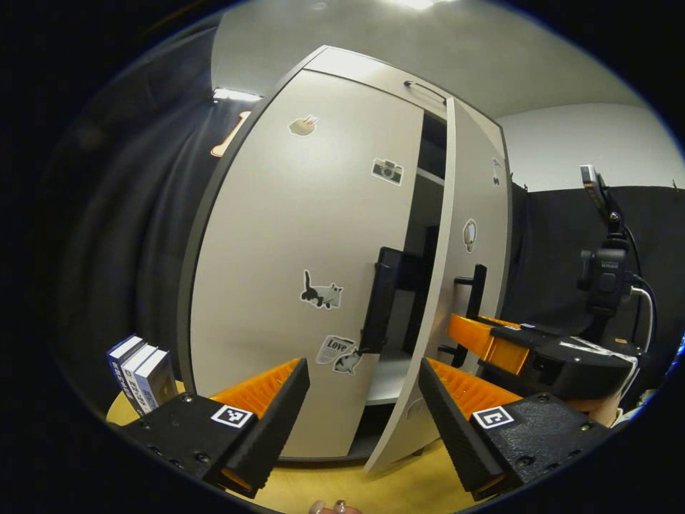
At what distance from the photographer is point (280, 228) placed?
0.831 ft

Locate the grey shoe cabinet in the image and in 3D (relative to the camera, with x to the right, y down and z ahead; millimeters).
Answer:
[280,235], at (-71, -28, 253)

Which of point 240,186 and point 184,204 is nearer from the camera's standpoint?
point 240,186

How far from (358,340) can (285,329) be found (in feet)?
0.314

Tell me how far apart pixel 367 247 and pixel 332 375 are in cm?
19.7

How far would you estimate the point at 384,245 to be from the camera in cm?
29.3

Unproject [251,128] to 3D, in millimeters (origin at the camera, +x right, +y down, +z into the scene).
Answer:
(-126, -192, 242)

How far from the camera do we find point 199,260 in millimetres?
220

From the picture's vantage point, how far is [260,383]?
4.07 inches

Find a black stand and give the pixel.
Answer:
(605, 270)

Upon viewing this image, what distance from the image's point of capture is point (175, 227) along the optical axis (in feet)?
1.300

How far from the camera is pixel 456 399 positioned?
0.266ft

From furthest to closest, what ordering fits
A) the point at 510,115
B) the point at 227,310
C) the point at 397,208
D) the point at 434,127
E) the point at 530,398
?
the point at 510,115, the point at 434,127, the point at 397,208, the point at 227,310, the point at 530,398

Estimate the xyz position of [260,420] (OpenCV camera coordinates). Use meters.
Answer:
(-0.037, 0.078, 0.068)

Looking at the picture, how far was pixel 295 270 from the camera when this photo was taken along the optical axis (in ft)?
0.841

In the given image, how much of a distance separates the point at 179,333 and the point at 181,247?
0.916 ft

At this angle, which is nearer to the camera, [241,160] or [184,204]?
[241,160]

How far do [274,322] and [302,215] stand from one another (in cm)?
14.4

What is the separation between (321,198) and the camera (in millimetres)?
270
